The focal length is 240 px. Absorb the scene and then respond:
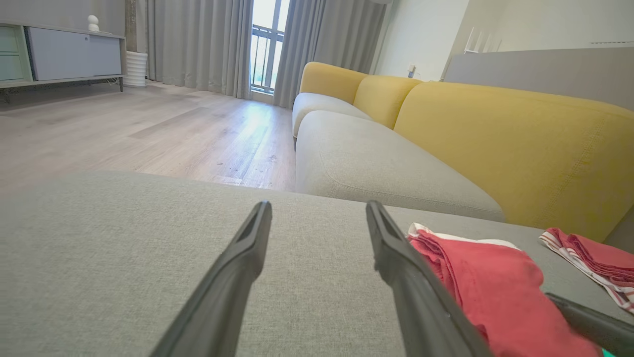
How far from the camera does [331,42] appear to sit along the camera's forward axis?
3.248 metres

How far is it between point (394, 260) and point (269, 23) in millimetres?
3953

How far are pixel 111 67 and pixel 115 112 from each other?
29.94 inches

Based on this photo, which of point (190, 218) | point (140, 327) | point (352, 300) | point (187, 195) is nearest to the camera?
point (140, 327)

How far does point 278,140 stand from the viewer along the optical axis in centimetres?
197.6

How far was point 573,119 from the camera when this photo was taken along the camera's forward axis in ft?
1.960

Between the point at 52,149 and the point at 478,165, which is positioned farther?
the point at 52,149

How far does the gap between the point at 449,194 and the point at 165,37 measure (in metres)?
3.827

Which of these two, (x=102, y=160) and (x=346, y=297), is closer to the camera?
(x=346, y=297)

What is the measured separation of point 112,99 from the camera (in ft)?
6.468

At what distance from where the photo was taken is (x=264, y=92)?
3.560 meters

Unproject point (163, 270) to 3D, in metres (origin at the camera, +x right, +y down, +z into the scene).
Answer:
(-0.130, 0.069, 0.203)

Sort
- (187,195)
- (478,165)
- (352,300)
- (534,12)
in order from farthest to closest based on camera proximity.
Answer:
(534,12), (478,165), (187,195), (352,300)

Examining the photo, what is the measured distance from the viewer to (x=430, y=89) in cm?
131.9

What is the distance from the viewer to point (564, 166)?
59.7 centimetres

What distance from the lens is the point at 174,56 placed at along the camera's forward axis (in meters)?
3.120

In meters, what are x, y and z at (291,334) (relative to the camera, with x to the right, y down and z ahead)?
(-0.019, 0.107, 0.176)

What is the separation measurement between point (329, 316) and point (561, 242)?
44.8cm

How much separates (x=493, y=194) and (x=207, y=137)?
1633 millimetres

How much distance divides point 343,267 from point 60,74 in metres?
2.437

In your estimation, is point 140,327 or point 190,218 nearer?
point 140,327

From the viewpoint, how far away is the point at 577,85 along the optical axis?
841 millimetres

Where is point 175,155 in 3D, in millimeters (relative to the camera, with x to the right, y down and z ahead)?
(-757, -178, 1283)
